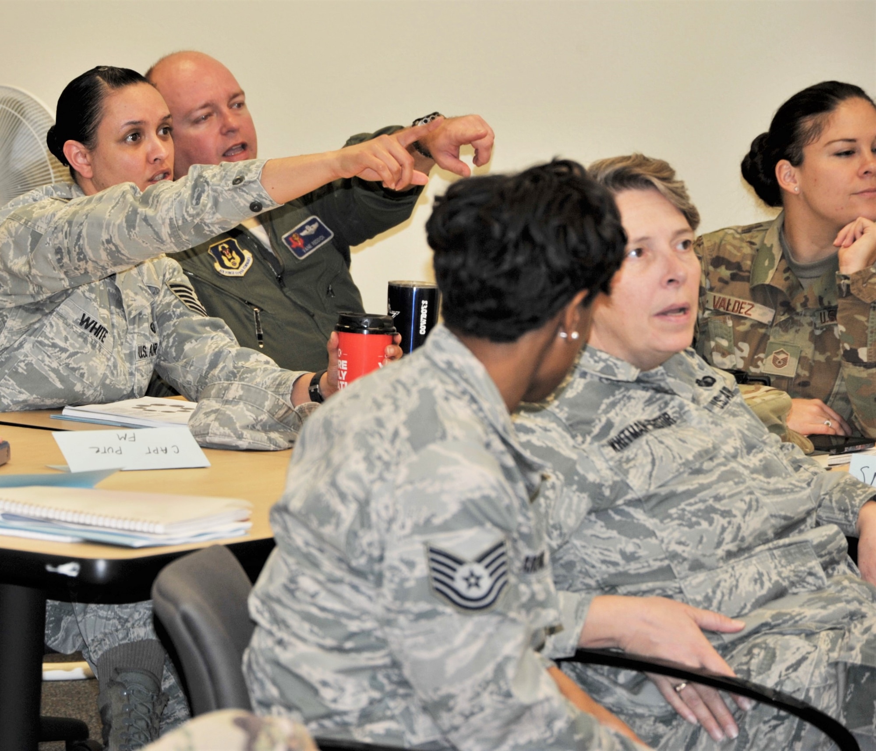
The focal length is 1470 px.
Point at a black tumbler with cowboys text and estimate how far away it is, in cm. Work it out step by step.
Position in the image: (412, 311)
Endpoints: (412, 282), (412, 351)
Span in pixels = 351 − 282 = 69 px
Actual span ≈ 11.6 cm
Distance = focal length × actual span / span in pixels = 1470 × 11.6 / 69 = 247.1 cm
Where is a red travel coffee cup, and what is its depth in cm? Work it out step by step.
Position in the image: (361, 344)
Endpoints: (340, 388), (375, 314)
Span in pixels = √((375 − 340)² + (388 − 314)²) = 82 px
Actual span ≈ 12.1 cm
Distance = focal length × actual span / span in pixels = 1470 × 12.1 / 82 = 216.9 cm
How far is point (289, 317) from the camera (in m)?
3.163
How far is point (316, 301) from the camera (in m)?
3.234
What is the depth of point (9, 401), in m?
2.542
